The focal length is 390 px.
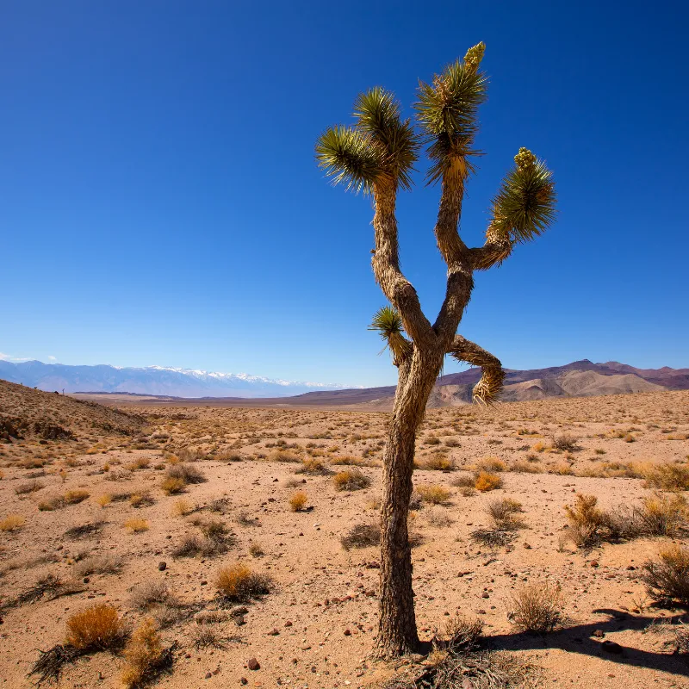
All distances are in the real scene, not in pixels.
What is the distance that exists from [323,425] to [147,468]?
830 inches

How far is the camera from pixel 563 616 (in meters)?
5.28

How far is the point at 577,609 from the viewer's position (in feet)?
17.7

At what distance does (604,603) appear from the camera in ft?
18.0

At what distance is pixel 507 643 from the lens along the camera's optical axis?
15.6 ft

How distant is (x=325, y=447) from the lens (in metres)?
22.0

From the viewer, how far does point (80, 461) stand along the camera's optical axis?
1792 centimetres

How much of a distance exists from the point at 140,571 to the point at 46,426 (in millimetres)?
23561

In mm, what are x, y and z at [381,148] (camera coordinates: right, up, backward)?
(572, 2989, -5988)

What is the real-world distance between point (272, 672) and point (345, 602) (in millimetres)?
1692

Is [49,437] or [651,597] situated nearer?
[651,597]

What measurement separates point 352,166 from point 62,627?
809 cm

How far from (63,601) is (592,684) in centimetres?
762

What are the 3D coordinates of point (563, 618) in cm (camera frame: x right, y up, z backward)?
(292, -365, -522)

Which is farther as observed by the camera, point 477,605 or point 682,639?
point 477,605

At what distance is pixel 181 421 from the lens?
48219 mm

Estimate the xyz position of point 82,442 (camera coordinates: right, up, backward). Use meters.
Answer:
(-17.02, -6.34, -25.47)

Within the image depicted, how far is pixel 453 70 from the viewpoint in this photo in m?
6.06

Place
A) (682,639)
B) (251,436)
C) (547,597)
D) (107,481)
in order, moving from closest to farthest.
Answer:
1. (682,639)
2. (547,597)
3. (107,481)
4. (251,436)

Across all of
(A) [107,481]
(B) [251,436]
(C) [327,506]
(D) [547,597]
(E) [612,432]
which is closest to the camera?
(D) [547,597]

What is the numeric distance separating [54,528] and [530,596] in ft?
35.0

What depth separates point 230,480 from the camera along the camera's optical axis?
14000 mm

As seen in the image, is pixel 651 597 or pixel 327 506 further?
pixel 327 506
